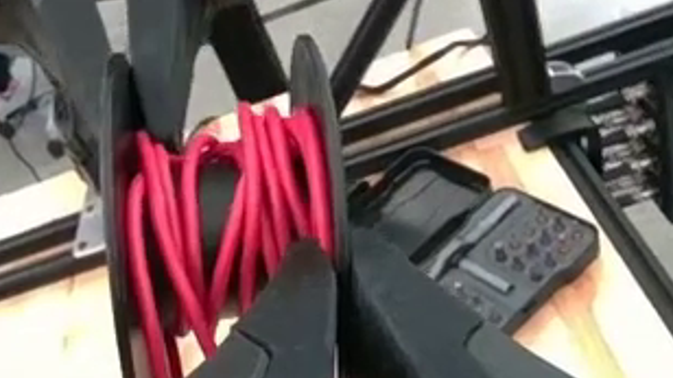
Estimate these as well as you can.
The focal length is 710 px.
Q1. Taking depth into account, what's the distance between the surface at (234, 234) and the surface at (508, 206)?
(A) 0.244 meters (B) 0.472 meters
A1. B

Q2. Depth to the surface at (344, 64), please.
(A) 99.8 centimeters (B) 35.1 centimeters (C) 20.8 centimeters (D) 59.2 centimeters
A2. D

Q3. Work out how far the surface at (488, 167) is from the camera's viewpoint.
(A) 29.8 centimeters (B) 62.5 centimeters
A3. B

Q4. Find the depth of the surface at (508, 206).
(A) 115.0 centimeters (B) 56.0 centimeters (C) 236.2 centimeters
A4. B

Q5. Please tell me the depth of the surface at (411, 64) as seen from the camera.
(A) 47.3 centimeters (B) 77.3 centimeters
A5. B

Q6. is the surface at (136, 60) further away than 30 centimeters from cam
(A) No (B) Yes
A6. A

